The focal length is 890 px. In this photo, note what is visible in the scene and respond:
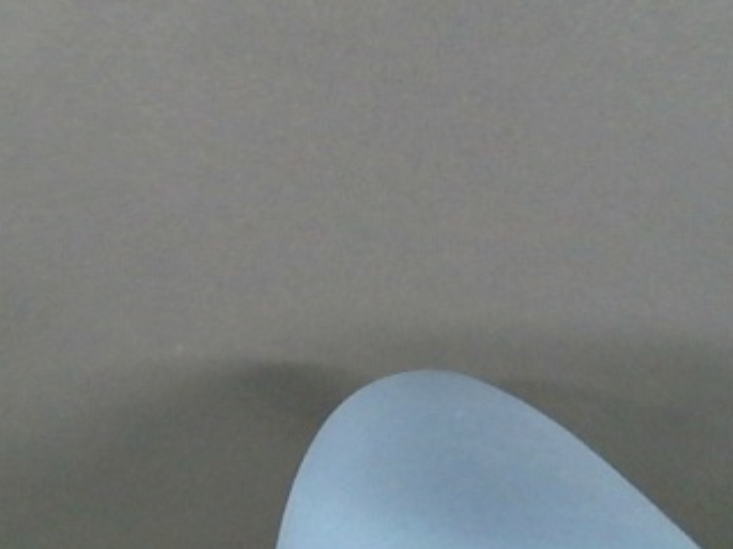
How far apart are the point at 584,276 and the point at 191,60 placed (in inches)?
4.74

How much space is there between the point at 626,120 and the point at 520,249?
0.143 feet

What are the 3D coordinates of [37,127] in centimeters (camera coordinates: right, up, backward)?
(-8.6, 3.8, -23.2)

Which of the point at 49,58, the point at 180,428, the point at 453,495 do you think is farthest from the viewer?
the point at 180,428

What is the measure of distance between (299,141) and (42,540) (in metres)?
0.138

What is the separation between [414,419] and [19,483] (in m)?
0.128

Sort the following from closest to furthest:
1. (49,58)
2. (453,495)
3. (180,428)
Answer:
(453,495)
(49,58)
(180,428)

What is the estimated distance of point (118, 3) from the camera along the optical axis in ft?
0.746

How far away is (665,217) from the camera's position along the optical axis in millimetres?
247

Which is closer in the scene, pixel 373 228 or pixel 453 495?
pixel 453 495

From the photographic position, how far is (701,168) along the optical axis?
24.5 cm

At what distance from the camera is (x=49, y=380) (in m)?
0.245

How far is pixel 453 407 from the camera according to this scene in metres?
0.204

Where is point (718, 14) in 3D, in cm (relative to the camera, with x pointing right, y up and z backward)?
(9.1, 6.7, -23.7)

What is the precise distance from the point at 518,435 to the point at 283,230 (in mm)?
92

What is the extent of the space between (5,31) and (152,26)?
37 millimetres

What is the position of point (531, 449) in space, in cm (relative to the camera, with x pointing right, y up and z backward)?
(3.1, -3.3, -16.8)

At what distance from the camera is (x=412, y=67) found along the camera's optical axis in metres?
0.235

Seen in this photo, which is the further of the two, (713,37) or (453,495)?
(713,37)

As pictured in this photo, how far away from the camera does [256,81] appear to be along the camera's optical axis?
23.3cm

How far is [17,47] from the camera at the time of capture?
228 mm

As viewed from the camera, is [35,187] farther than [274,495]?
No

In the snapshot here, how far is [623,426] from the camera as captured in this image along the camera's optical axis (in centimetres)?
25.7
